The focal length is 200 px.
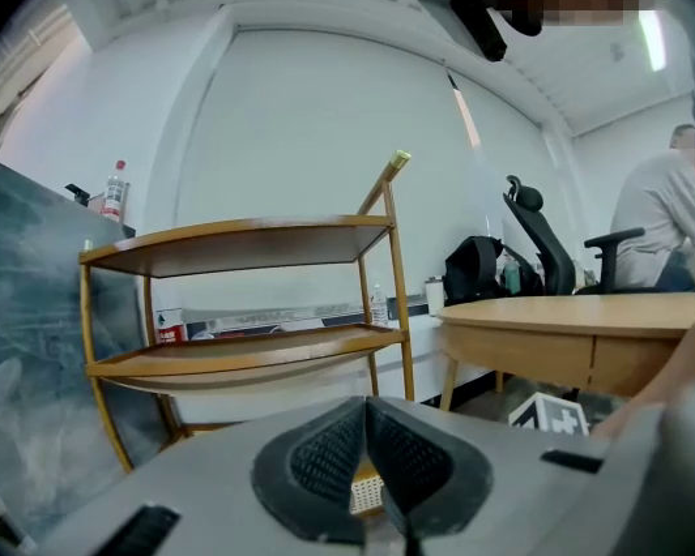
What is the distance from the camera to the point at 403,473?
6.1cm

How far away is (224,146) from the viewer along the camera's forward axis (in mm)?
737

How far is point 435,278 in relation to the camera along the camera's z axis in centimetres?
86.0

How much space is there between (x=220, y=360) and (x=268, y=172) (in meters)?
0.790

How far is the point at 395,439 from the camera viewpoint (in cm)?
6.8

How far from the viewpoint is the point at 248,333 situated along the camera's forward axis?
0.772 metres

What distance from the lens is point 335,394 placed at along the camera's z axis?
579 mm

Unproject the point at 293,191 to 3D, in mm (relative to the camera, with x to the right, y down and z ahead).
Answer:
(-232, -371, 800)

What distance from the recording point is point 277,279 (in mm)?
734

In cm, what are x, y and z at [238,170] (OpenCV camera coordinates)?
(-46.8, -46.6, 74.5)

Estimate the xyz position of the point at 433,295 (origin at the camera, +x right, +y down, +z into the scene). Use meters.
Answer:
(0.405, 0.080, 0.875)

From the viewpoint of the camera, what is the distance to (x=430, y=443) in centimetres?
5.2

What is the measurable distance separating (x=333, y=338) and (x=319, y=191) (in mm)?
647

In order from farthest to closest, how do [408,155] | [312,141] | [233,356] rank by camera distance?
[312,141]
[408,155]
[233,356]

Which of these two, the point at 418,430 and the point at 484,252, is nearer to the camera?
the point at 418,430

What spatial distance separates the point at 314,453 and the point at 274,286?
2.367ft

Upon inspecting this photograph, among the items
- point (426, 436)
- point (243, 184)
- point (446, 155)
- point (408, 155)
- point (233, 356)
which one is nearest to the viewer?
point (426, 436)

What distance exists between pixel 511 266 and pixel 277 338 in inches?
47.32

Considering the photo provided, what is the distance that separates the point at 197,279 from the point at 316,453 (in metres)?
0.805

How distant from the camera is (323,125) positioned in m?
0.874

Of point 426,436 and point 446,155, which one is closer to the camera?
point 426,436

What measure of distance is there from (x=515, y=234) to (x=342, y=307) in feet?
4.685

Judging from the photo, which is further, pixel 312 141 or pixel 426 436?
pixel 312 141
